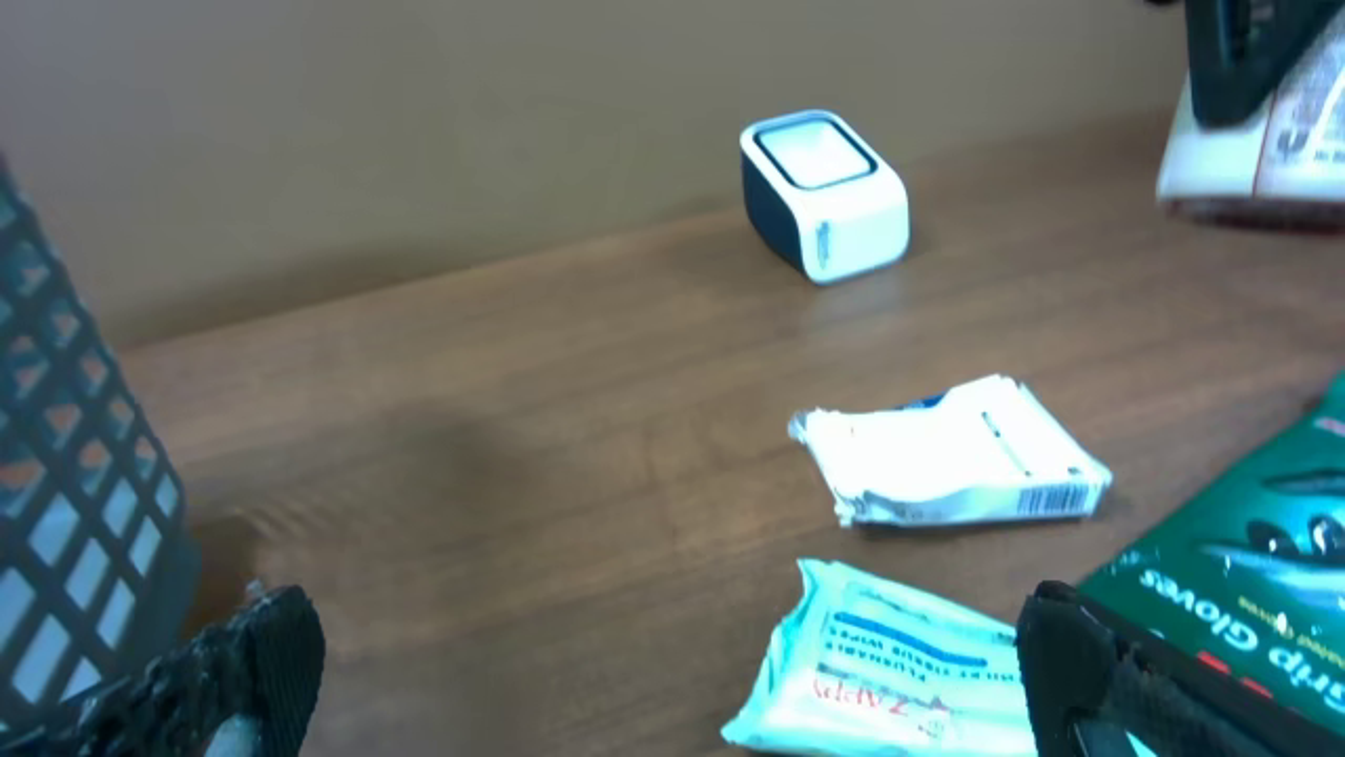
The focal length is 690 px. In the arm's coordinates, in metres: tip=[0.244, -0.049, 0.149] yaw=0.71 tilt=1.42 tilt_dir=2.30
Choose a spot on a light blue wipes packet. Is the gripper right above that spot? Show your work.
Light blue wipes packet: pixel (890, 680)
Spot straight below the gripper: below the picture
Error right in the picture ≈ 0.053 m
Error up in the picture ≈ 0.061 m
Picture right, in the arm's axes = (cos(yaw), sin(yaw)) = (cos(0.71), sin(0.71)) = (0.758, 0.652)
Picture up, in the arm's axes = (-sin(yaw), cos(yaw)) = (-0.652, 0.758)
Move = error right * picture right + error up * picture up = 0.053 * (0.758, 0.652) + 0.061 * (-0.652, 0.758) = (0.000, 0.081) m
New position = tip + move = (0.244, -0.049) + (0.000, 0.081) = (0.244, 0.032) m
Distance to move = sqrt(0.000^2 + 0.081^2) = 0.081 m
Lined up (within 0.02 m)? 0.081 >= 0.02, so no
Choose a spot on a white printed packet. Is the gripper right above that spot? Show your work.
White printed packet: pixel (959, 459)
Spot straight below the gripper: below the picture
Error right in the picture ≈ 0.114 m
Error up in the picture ≈ 0.175 m
Picture right, in the arm's axes = (cos(yaw), sin(yaw)) = (cos(0.71), sin(0.71)) = (0.758, 0.652)
Picture up, in the arm's axes = (-sin(yaw), cos(yaw)) = (-0.652, 0.758)
Move = error right * picture right + error up * picture up = 0.114 * (0.758, 0.652) + 0.175 * (-0.652, 0.758) = (-0.028, 0.207) m
New position = tip + move = (0.244, -0.049) + (-0.028, 0.207) = (0.216, 0.158) m
Distance to move = sqrt((-0.028)^2 + 0.207^2) = 0.209 m
Lined up (within 0.02 m)? 0.209 >= 0.02, so no
